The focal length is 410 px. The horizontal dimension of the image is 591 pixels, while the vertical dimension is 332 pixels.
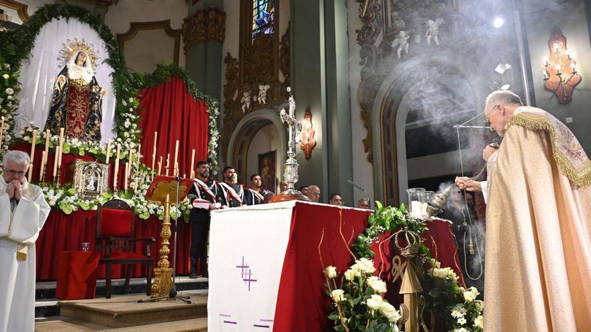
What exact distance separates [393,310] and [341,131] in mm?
6115

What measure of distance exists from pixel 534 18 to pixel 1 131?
25.5 feet

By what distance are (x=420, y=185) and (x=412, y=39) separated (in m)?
7.71

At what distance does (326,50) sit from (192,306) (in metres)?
6.16

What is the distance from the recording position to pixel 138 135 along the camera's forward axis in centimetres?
770

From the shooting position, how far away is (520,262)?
196 cm

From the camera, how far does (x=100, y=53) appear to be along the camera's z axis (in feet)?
25.2

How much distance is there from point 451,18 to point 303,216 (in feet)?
20.2

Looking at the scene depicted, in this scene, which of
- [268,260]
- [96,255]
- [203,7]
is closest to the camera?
[268,260]

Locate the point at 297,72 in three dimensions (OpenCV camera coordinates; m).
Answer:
(0.05, -2.04, 8.95)

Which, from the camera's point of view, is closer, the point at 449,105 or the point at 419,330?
the point at 419,330

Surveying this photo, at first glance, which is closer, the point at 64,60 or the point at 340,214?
the point at 340,214

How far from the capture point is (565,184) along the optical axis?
2.09 meters

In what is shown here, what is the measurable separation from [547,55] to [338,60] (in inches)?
148

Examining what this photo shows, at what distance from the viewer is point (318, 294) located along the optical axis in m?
2.41

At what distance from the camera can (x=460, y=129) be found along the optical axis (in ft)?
24.5

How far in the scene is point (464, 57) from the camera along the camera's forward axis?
6965mm

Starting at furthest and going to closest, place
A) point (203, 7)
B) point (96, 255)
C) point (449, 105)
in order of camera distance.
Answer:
point (203, 7), point (449, 105), point (96, 255)

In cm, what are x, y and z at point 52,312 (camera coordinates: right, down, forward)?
(-251, 152, 428)

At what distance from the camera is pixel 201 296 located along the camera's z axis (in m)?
4.70

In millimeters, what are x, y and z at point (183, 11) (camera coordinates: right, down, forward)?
(-3482, -4811, 12875)

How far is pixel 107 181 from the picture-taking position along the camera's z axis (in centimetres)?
639

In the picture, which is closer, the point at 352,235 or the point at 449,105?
the point at 352,235
